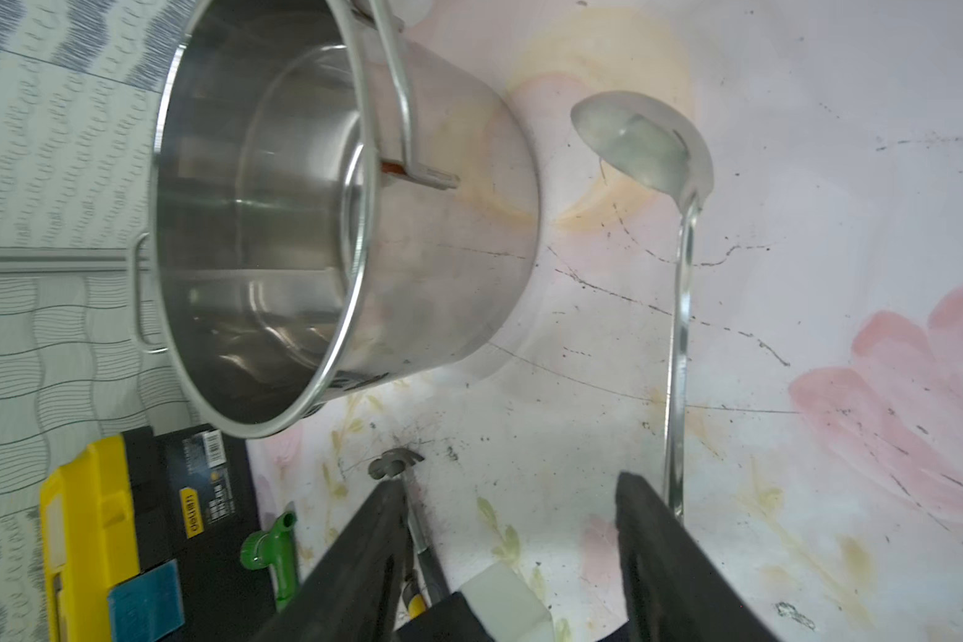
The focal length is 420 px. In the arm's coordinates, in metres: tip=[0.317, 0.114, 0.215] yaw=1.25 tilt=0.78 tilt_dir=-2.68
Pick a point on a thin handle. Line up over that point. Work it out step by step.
Thin handle: at (423, 174)
Going straight down, the gripper lands at: (692, 365)
Gap right in the picture: about -0.093 m
Gap up in the picture: about 0.097 m
Picture right, in the arm's axes = (cos(yaw), sin(yaw)) = (cos(1.25), sin(1.25)) = (0.315, 0.949)
Picture up, in the arm's axes = (-sin(yaw), cos(yaw)) = (-0.949, 0.315)
Move = gap right * picture right + gap up * picture up = -0.093 * (0.315, 0.949) + 0.097 * (-0.949, 0.315) = (-0.121, -0.058) m
New position = tip + move = (0.317, 0.114) + (-0.121, -0.058) = (0.196, 0.056) m
Length of the move = sqrt((-0.121)^2 + (-0.058)^2) = 0.134 m
Lined up already (within 0.02 m)? 0.134 >= 0.02, so no
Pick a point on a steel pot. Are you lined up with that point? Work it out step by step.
Steel pot: at (345, 205)
Going straight down, the gripper lands at: (692, 365)
Gap right in the picture: about -0.340 m
Gap up in the picture: about 0.126 m
Picture right, in the arm's axes = (cos(yaw), sin(yaw)) = (cos(1.25), sin(1.25)) = (0.315, 0.949)
Picture up, in the arm's axes = (-sin(yaw), cos(yaw)) = (-0.949, 0.315)
Move = gap right * picture right + gap up * picture up = -0.340 * (0.315, 0.949) + 0.126 * (-0.949, 0.315) = (-0.227, -0.283) m
New position = tip + move = (0.317, 0.114) + (-0.227, -0.283) = (0.090, -0.169) m
Length of the move = sqrt((-0.227)^2 + (-0.283)^2) = 0.363 m
Lined up (within 0.02 m)? 0.363 >= 0.02, so no
